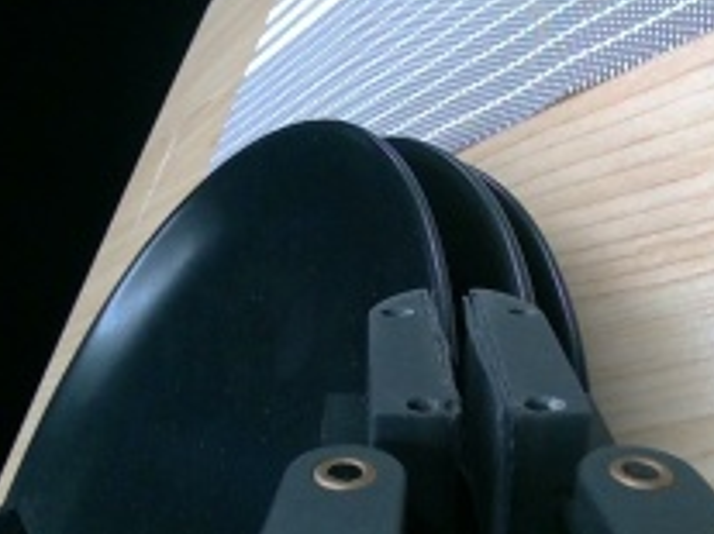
Would point 12,225 be more than 50 cm from the camera in this shot? Yes or no? yes
Tell me which of point 229,346 and point 339,501 sits nearer to the lens. point 339,501
Between point 446,311 and point 529,146, how much farther out is the latter? Round it. 10 cm
Which is nearest the camera out of point 646,218 and point 67,22? point 646,218
Point 229,346 and point 339,501: distance? Round it. 15 cm
Determine the distance from point 12,225 to point 67,22. Round it. 35 cm
